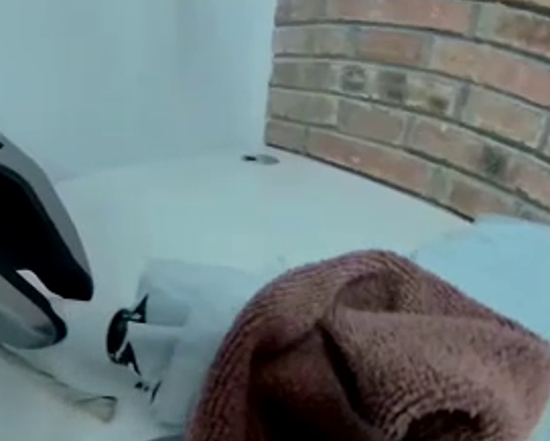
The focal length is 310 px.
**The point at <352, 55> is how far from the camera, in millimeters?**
The camera is 504 mm from the point at <352, 55>.

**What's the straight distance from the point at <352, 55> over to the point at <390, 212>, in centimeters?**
I get 27.5 cm.

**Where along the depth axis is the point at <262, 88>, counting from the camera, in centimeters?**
Roughly 64.0 cm from the viewpoint.

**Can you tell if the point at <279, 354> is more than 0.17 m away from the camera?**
Nope

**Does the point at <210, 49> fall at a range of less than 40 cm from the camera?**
Nope

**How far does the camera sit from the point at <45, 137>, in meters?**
Approximately 0.397 m.

